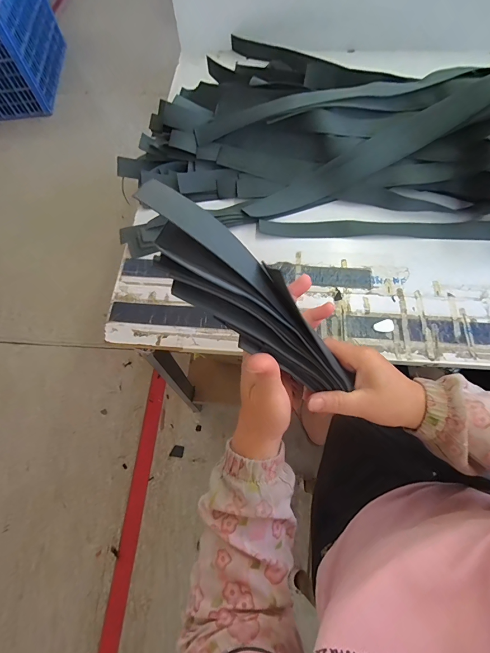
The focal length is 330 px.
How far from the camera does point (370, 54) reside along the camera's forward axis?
88.0 cm

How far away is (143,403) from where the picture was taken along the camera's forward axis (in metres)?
1.239

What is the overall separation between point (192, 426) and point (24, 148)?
73.27 inches

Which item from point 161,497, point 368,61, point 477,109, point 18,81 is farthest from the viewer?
point 18,81

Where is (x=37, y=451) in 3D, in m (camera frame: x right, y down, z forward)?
(-0.729, 0.438, 1.145)

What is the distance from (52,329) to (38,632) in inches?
38.57

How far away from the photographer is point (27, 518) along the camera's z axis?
3.442 ft

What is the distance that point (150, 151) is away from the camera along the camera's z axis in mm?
650

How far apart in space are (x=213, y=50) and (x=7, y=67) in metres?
1.475

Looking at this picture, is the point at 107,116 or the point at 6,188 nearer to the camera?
the point at 6,188

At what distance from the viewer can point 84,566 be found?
100.1 centimetres

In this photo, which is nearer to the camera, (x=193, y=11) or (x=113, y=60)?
(x=193, y=11)

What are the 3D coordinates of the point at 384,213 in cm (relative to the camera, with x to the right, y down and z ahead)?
(26.8, -21.9, 63.0)

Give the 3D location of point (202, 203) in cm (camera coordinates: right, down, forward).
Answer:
(-8.7, -24.9, 66.0)

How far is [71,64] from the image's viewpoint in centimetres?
200.6

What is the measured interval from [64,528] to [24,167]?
6.091ft

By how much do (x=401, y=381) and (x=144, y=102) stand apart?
2.468m

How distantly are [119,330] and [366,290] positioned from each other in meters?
0.427

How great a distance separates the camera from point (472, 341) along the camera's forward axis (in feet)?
1.702

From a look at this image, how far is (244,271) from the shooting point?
250mm

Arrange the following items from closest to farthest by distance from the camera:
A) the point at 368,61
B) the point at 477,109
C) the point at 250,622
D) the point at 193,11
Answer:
the point at 250,622 → the point at 477,109 → the point at 193,11 → the point at 368,61

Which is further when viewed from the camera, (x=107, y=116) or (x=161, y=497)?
(x=107, y=116)

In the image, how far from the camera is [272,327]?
0.265 m
